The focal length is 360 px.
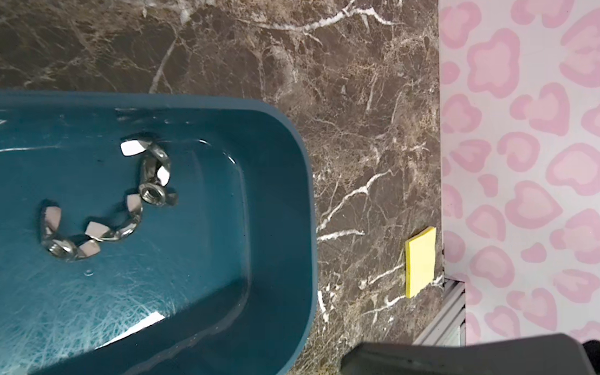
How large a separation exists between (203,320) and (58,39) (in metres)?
0.180

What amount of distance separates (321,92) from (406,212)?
21.3 centimetres

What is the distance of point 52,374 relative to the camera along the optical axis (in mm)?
193

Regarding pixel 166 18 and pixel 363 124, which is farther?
pixel 363 124

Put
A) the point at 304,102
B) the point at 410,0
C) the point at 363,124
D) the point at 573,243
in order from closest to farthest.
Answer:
the point at 304,102
the point at 363,124
the point at 410,0
the point at 573,243

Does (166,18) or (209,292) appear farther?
(209,292)

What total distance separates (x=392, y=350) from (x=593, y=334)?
0.639 m

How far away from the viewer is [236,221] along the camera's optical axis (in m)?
0.275

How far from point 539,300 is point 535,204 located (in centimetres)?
15.7

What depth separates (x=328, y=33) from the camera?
1.139ft

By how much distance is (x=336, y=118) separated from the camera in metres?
0.362

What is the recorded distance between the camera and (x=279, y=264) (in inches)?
10.50

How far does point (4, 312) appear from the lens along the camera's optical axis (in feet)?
0.583

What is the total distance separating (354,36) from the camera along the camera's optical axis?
0.376m

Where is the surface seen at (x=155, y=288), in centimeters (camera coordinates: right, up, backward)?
(-9.3, -6.1, -23.2)

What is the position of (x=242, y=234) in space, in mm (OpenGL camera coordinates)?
(-44, -34, -279)

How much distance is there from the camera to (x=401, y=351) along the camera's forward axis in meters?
0.113

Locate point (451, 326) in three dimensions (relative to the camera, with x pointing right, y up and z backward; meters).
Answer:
(0.272, -0.234, -0.632)

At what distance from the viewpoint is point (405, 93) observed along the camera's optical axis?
45.8 centimetres

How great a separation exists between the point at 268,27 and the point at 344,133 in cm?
12.3

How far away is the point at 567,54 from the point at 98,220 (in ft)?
1.945

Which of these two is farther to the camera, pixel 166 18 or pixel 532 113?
pixel 532 113

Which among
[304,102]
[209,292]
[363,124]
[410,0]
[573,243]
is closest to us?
[209,292]
